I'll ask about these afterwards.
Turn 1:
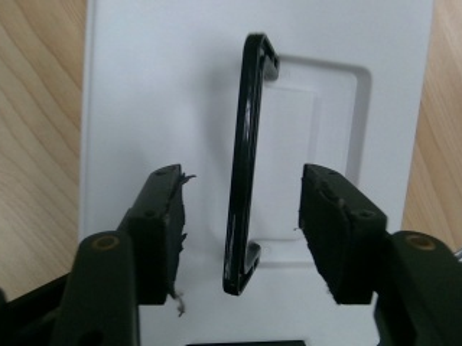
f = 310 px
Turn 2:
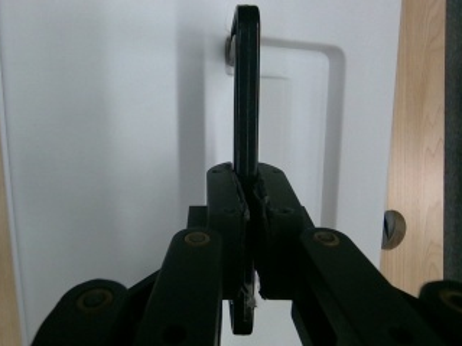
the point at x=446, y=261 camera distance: 49.3 in
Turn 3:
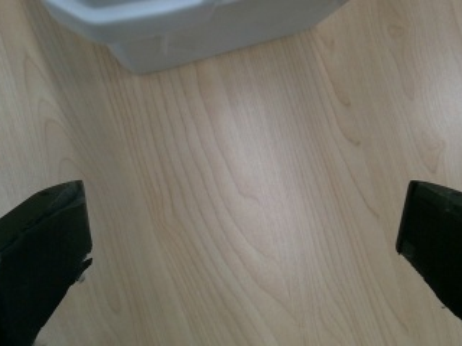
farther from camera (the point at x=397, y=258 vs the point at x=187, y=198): the point at x=397, y=258
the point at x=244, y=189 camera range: 9.8 in
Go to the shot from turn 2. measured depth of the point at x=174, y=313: 2.0 in
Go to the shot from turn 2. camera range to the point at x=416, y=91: 14.9 in
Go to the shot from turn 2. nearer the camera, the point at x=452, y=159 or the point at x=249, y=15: the point at x=249, y=15
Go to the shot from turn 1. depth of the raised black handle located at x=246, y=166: 4.7 in
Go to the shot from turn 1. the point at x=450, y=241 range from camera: 9.0 in
